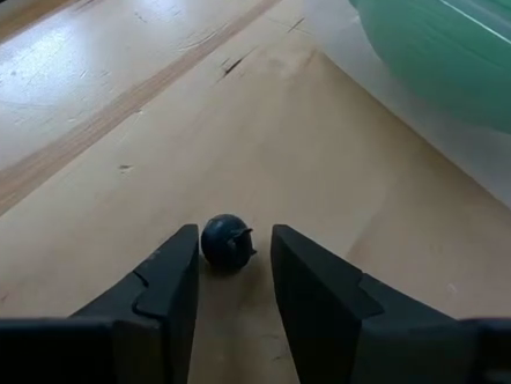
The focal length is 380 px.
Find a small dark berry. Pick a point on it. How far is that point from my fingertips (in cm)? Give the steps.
Where the fingertips would meet: at (241, 244), depth ≈ 11.0 cm
Small dark berry: at (228, 243), depth ≈ 10.5 cm
Forward = object depth − fingertip depth = 10.5 − 11.0 = -0.5 cm
Right of the fingertips ≈ -0.4 cm
Down from the fingertips ≈ -0.1 cm
Straight-line distance = √(forward² + right² + down²) = √((-0.5)² + (-0.4)² + (-0.1)²) = 0.6 cm
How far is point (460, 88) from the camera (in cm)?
11.4
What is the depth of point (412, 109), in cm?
14.1
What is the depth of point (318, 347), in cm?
7.3
